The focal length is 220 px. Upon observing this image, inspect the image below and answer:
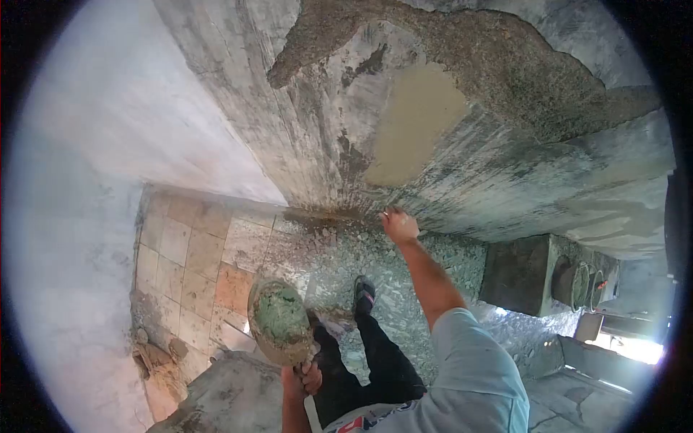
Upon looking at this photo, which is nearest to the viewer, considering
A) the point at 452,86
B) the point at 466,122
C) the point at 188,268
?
the point at 452,86

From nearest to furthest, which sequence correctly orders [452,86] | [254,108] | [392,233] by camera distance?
[452,86] < [254,108] < [392,233]

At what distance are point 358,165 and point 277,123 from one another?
0.245 meters

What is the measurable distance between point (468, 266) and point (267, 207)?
4.240ft

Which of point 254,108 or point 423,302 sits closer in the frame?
point 254,108

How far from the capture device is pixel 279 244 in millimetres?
1278

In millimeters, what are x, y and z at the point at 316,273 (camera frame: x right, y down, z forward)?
(-163, 284, 1269)

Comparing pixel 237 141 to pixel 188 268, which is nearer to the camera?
pixel 237 141

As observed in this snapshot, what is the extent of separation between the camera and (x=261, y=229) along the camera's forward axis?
4.180 ft

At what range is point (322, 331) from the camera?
3.947ft

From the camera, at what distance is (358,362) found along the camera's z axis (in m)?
1.219

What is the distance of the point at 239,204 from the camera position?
1.213 metres

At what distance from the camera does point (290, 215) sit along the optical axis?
1.279 m

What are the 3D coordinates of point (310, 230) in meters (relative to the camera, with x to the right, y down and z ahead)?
(-0.199, 0.033, 1.281)

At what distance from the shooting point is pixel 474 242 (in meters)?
1.271

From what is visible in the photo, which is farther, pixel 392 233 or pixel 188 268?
pixel 188 268

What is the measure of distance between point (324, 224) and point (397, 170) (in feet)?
2.513

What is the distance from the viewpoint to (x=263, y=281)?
1.223 ft

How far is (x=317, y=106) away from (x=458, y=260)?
1249mm

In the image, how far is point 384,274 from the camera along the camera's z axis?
4.143 feet

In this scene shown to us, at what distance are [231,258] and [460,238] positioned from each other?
1.453m

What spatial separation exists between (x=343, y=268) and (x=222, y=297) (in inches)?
32.55

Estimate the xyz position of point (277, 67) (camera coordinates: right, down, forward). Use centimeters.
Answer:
(-9.9, -23.5, 25.9)
